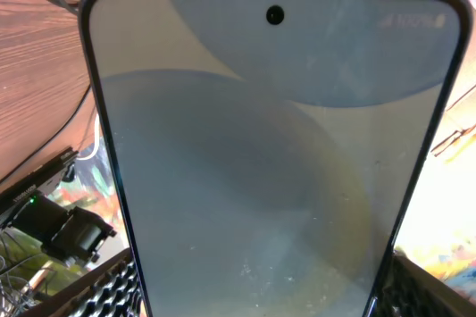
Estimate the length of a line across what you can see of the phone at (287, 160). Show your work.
Physical size ≈ 7.7 cm
Endpoints: (112, 160), (423, 160)
Size in pixels = 423 - 112 = 311 px
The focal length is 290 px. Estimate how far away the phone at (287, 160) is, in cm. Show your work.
Distance = focal length * physical size / size in pixels = 290 * 7.7 / 311 = 7.2 cm
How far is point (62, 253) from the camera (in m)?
0.429
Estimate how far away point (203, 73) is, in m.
0.063
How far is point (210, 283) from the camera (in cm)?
9.2
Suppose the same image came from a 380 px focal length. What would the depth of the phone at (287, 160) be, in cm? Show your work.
Distance = focal length * physical size / size in pixels = 380 * 7.7 / 311 = 9.4 cm
